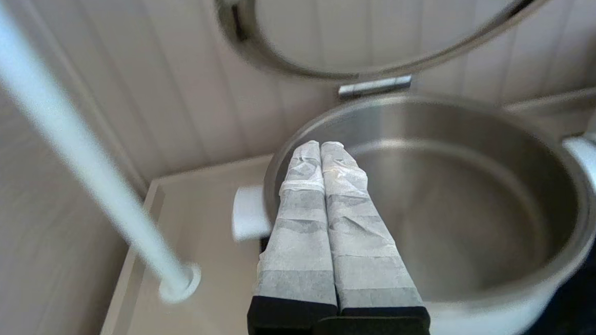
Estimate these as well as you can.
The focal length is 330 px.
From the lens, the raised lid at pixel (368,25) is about 48 cm away.
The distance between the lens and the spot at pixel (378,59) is 52 cm.
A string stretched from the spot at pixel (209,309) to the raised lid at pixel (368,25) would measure 44 cm.
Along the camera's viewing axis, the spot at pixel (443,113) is 48 cm out.
